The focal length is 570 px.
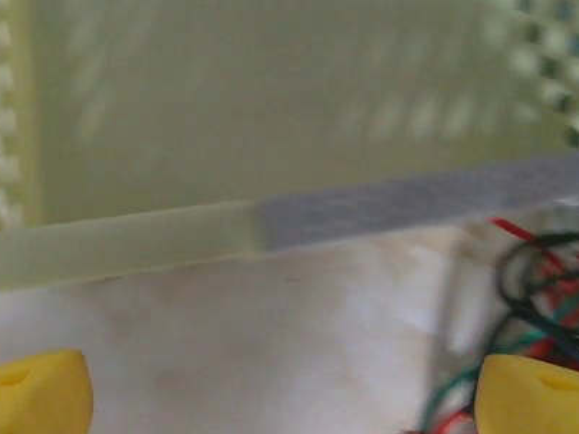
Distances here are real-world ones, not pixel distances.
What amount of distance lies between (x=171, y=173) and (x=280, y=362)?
7.2 centimetres

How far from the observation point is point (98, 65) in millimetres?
195

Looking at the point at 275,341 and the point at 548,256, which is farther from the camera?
the point at 548,256

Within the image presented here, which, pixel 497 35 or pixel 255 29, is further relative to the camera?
pixel 497 35

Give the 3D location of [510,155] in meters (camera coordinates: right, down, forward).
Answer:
(0.087, -0.024, 0.223)

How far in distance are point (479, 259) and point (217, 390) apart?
10.5cm

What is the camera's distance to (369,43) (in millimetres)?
222

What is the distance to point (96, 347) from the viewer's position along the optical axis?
0.175 m

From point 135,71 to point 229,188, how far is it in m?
0.054

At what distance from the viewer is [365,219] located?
0.381 feet

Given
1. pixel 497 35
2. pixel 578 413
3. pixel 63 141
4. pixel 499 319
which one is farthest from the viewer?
pixel 497 35

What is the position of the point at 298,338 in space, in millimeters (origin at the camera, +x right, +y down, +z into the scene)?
(3, 40, 190)

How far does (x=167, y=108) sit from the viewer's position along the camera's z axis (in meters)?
0.197

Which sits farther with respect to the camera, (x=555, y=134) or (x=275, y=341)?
(x=555, y=134)

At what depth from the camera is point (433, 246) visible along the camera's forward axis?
8.24 inches

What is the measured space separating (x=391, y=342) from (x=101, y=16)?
0.509ft

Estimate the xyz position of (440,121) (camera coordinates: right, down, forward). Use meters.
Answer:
(0.059, -0.038, 0.220)

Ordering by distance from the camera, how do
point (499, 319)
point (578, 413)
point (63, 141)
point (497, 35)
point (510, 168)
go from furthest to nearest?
point (497, 35), point (499, 319), point (63, 141), point (510, 168), point (578, 413)

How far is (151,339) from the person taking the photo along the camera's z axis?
0.589 feet

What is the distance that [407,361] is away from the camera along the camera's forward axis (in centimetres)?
19.6

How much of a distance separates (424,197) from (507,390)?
0.148 feet

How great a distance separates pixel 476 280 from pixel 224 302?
0.092 metres

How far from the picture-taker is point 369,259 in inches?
7.97
